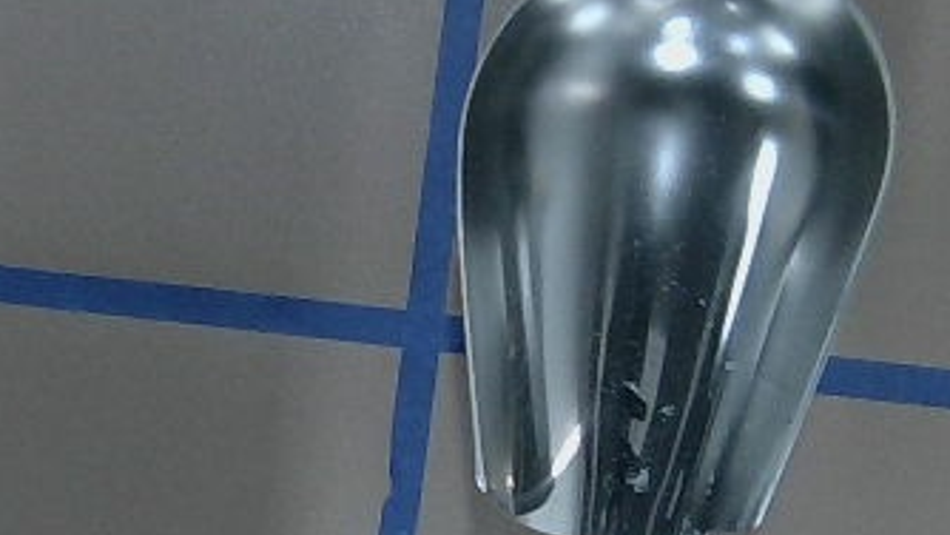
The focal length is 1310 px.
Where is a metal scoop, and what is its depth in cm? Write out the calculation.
Pixel: (678, 268)
Edges: (459, 143), (891, 143)
Size in pixels = 891 − 459 = 432 px
Real size ≈ 9.9 cm
Distance from the camera = focal length × real size ÷ size in pixels = 1310 × 9.9 ÷ 432 = 30.0 cm
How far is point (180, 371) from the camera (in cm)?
35.0
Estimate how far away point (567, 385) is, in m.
0.317
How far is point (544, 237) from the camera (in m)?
0.311
